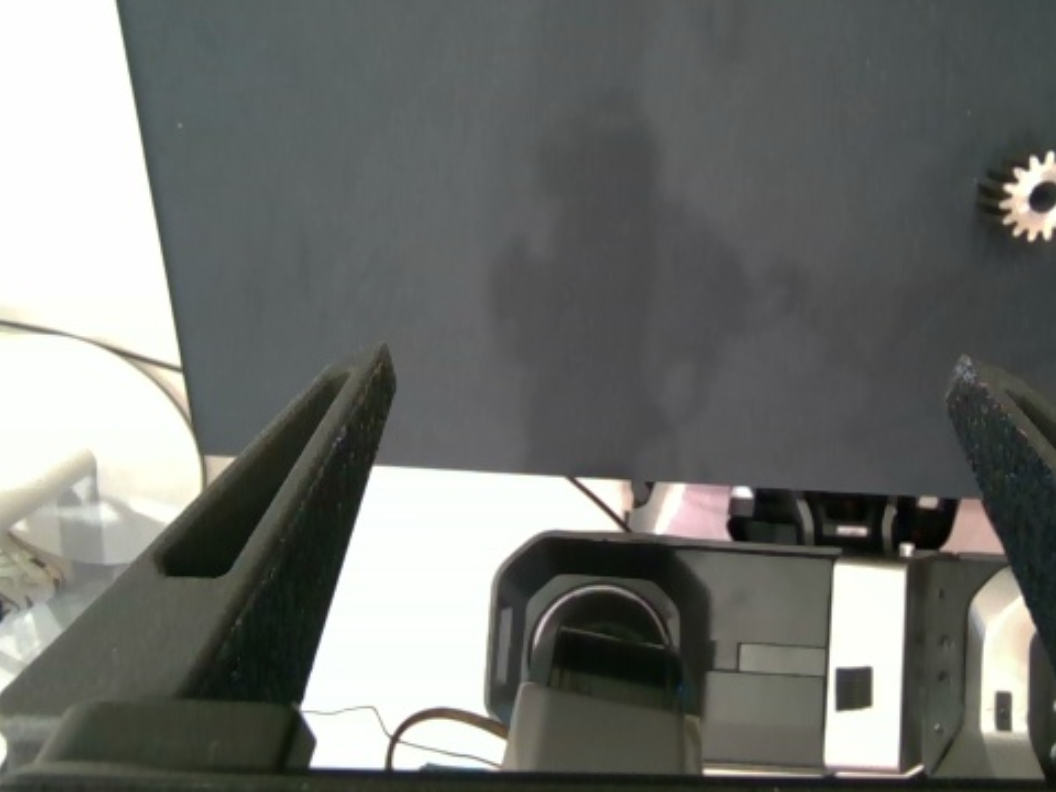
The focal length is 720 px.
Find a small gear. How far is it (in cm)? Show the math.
Pixel: (1035, 194)
Edges: (1020, 161), (1055, 232)
Apparent size = √((1055 - 1020)² + (232 - 161)²) = 79 px
True size ≈ 3.9 cm
Depth = focal length · true size / apparent size = 720 · 3.9 / 79 = 35.5 cm
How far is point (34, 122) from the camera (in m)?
0.98
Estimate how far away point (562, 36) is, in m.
0.34
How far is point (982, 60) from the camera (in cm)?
34.3
